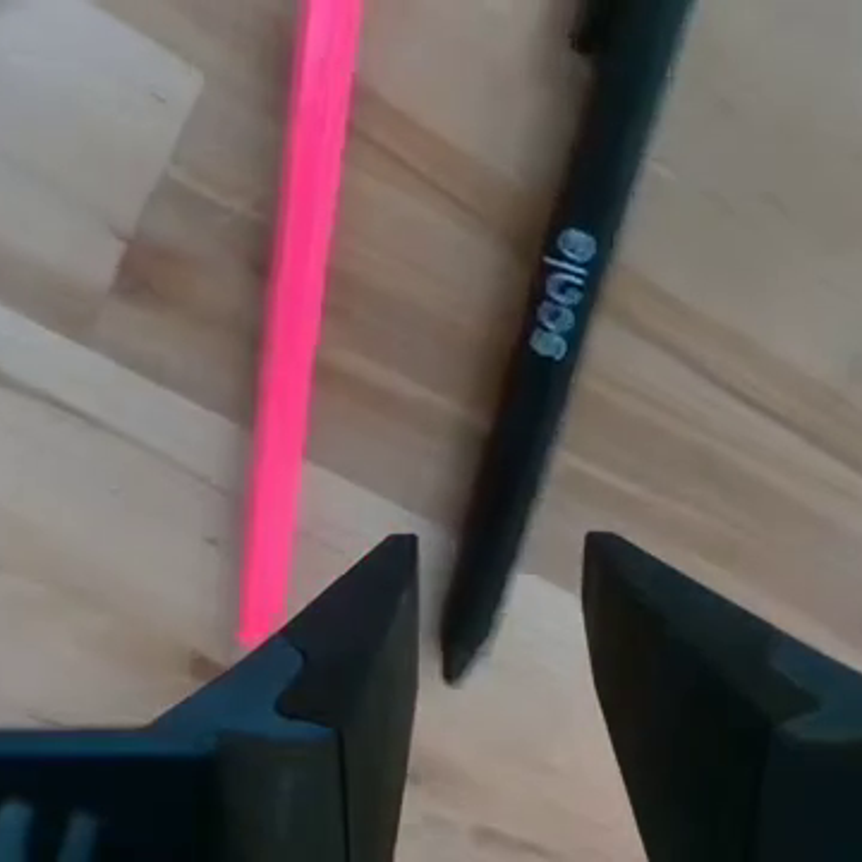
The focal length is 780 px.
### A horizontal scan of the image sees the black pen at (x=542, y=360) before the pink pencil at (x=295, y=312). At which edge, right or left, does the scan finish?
Left

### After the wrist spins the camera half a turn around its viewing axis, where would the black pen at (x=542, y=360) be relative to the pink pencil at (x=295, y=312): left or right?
Left

